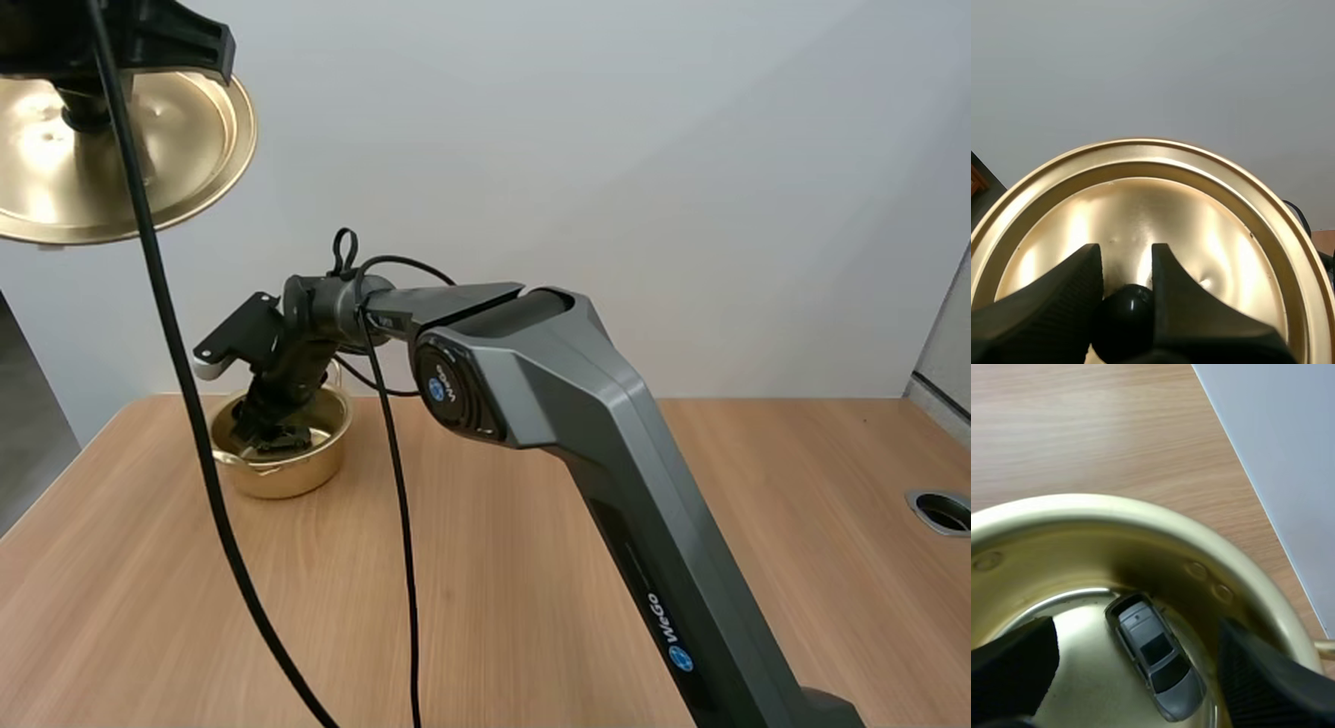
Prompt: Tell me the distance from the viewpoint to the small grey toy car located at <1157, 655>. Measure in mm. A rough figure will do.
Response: Roughly 137 mm.

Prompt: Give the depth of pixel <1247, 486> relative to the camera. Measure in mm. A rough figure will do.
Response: Looks like 207 mm.

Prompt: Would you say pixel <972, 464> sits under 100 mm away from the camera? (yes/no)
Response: no

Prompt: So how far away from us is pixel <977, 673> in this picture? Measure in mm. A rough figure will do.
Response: Approximately 70 mm.

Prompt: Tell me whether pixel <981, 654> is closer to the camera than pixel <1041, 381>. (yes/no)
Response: yes

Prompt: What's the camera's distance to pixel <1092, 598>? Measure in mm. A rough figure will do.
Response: Looks like 163 mm.

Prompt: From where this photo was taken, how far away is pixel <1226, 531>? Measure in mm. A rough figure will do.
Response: The camera is 191 mm from pixel <1226, 531>.

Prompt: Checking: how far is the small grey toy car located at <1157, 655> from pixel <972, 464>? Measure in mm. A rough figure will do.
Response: Best guess: 158 mm.

